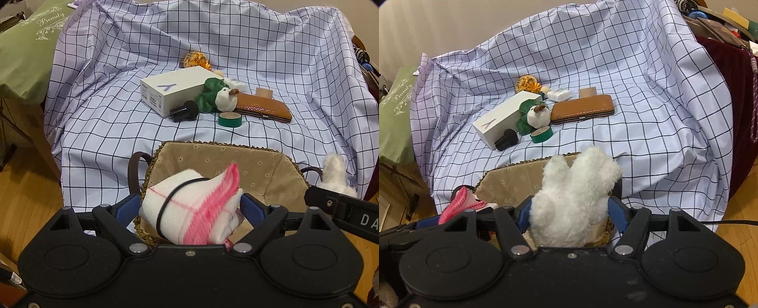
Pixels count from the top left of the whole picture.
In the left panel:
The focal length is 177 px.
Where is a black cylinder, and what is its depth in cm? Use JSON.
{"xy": [184, 114], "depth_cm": 33.9}
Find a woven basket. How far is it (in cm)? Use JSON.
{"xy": [261, 163], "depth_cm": 30.2}
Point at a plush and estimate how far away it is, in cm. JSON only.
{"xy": [334, 173], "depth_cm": 12.4}
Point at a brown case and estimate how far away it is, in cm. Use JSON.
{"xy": [263, 108], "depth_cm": 38.0}
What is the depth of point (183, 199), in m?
0.118
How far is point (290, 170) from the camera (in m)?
0.269
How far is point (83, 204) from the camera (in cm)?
29.1
